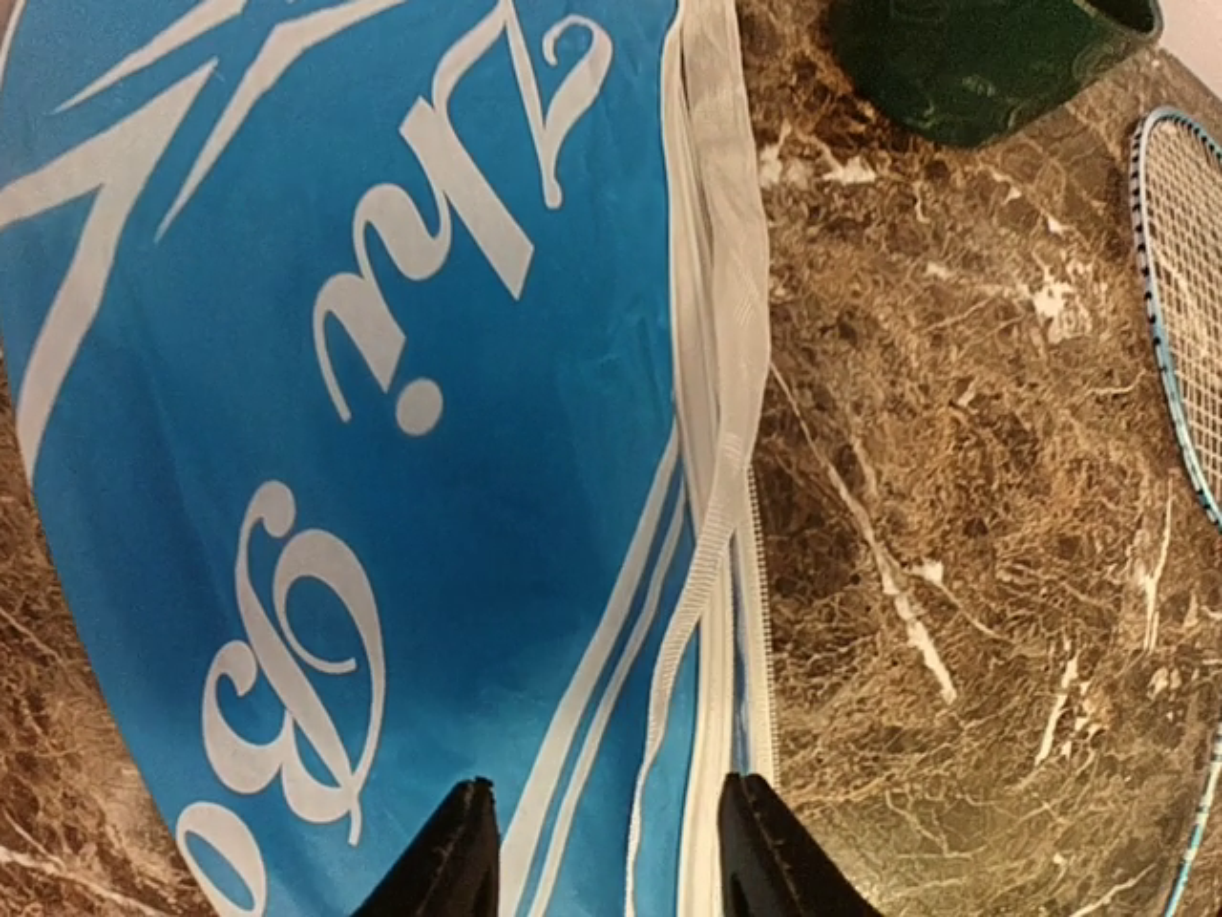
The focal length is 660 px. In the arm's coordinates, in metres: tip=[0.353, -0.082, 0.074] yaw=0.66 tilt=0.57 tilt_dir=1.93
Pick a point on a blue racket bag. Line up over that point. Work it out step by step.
Blue racket bag: at (384, 306)
Spot straight below the gripper: (572, 734)
Gap right in the picture ≈ -0.041 m
Gap up in the picture ≈ 0.091 m
Picture right, in the arm's axes = (cos(yaw), sin(yaw)) = (cos(0.66), sin(0.66)) = (0.790, 0.613)
Picture up, in the arm's axes = (-sin(yaw), cos(yaw)) = (-0.613, 0.790)
Move = gap right × picture right + gap up × picture up = -0.041 × (0.790, 0.613) + 0.091 × (-0.613, 0.790) = (-0.088, 0.047) m
New position = tip + move = (0.353, -0.082) + (-0.088, 0.047) = (0.265, -0.035) m
Distance to move = √((-0.088)² + 0.047²) = 0.100 m
Already lined up (within 0.02 m)? 0.100 ≥ 0.02, so no
